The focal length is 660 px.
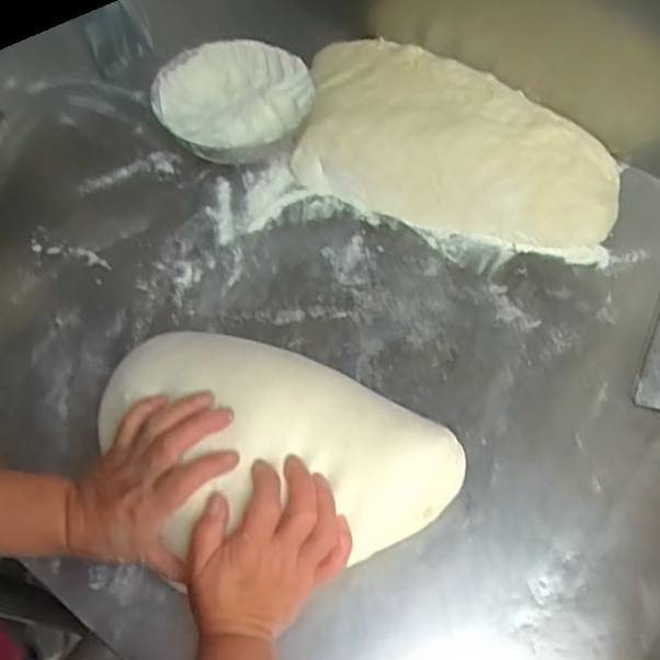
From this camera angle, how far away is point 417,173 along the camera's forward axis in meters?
0.736

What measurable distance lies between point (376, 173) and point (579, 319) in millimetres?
273

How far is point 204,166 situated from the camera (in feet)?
2.567

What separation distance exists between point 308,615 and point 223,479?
161mm

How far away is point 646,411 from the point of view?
620 millimetres

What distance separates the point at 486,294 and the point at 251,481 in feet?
1.099

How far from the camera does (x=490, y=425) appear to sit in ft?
2.063

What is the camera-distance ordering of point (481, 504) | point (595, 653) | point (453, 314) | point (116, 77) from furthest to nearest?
point (116, 77)
point (453, 314)
point (481, 504)
point (595, 653)

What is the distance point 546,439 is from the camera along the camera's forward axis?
61.7 cm

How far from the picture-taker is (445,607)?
1.833ft

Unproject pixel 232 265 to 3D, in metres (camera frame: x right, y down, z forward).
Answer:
(-0.108, -0.071, 0.737)

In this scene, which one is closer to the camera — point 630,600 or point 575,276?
point 630,600

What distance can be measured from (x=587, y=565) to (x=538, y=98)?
1.716 ft

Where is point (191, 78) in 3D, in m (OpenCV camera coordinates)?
(-0.176, -0.319, 0.841)

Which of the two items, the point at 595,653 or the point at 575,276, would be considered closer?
the point at 595,653

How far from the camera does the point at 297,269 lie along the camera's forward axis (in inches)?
28.46

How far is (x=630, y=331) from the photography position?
655 mm

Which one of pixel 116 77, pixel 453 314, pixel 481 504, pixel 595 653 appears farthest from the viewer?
pixel 116 77

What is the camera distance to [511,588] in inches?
21.99

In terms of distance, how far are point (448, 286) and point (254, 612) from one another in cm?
38.3

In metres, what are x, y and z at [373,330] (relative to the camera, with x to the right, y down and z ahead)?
(0.046, 0.001, 0.698)

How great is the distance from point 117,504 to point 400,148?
1.590 feet

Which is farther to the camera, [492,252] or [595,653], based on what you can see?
[492,252]
